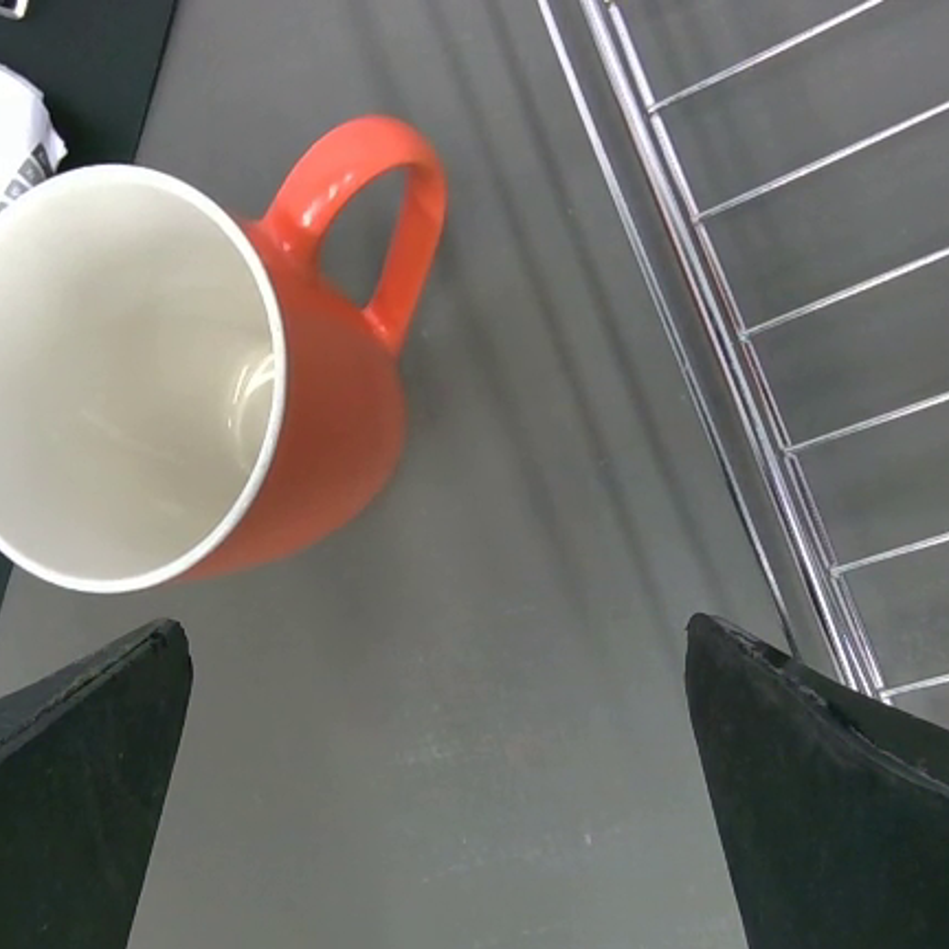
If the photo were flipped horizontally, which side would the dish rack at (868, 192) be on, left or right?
Left.
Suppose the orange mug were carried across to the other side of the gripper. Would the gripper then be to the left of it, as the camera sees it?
Yes.
